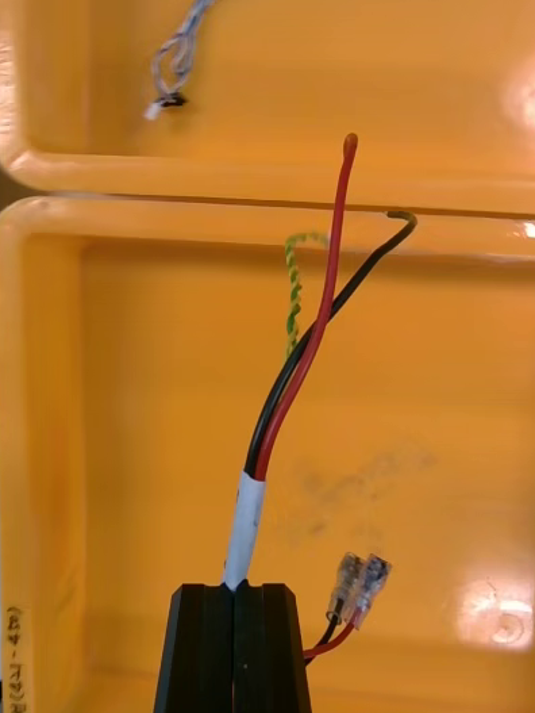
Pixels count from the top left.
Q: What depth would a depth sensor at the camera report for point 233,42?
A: About 25.7 centimeters.
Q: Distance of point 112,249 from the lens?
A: 28.0 centimeters, roughly.
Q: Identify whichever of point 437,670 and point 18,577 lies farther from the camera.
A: Point 437,670 is the farther one.
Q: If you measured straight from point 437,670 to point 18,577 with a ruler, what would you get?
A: It's about 25.3 centimeters.
